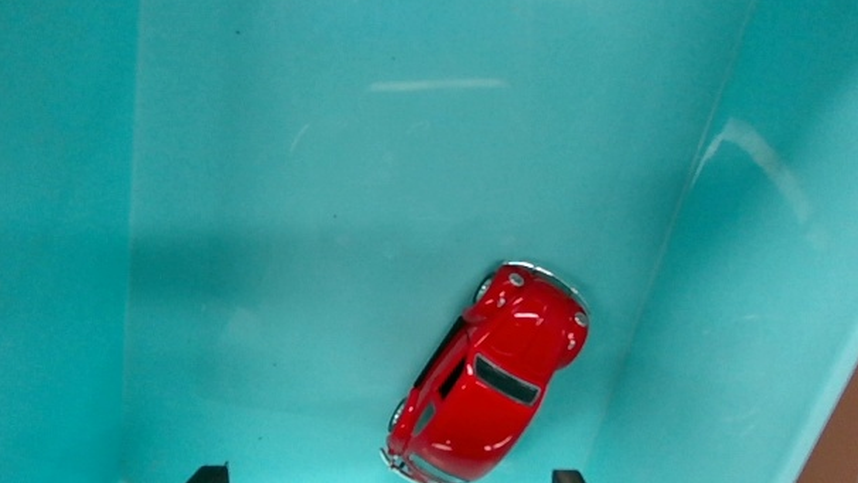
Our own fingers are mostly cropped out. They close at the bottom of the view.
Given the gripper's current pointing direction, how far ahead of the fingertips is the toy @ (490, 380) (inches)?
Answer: 2 inches
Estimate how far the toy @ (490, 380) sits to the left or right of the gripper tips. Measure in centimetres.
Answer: 4 centimetres right
